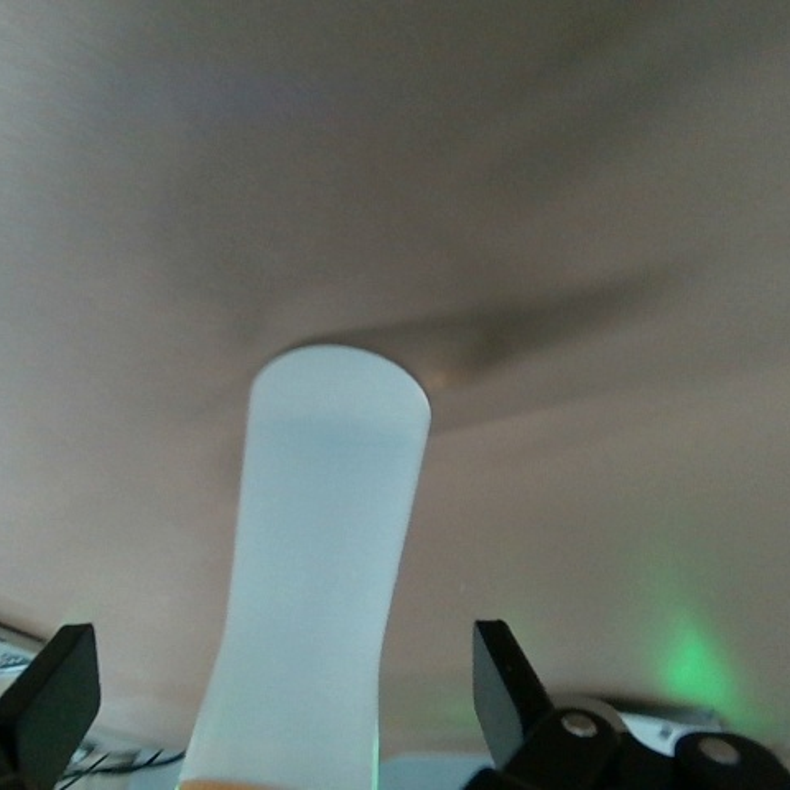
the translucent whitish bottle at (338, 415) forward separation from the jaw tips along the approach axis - 6 cm
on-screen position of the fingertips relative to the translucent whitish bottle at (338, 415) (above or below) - Below
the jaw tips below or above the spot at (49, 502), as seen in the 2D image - Below
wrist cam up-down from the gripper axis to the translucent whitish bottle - Up 5 cm
